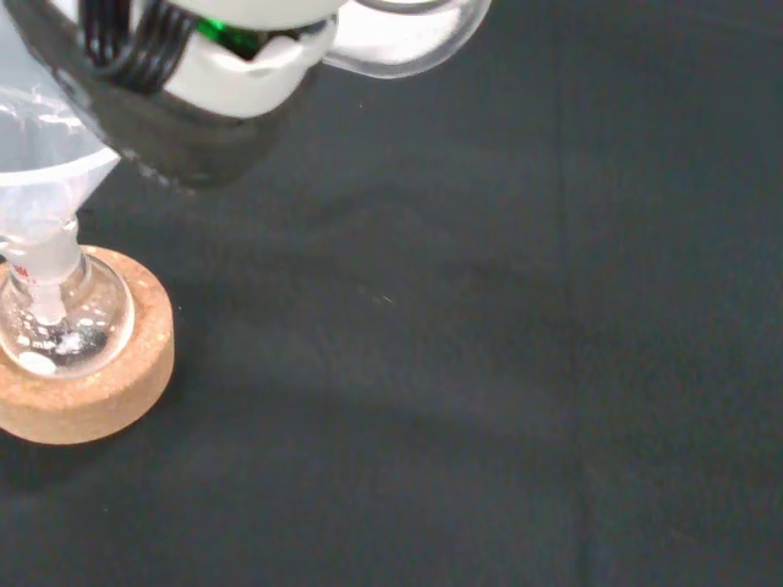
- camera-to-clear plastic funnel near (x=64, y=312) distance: 267 mm.
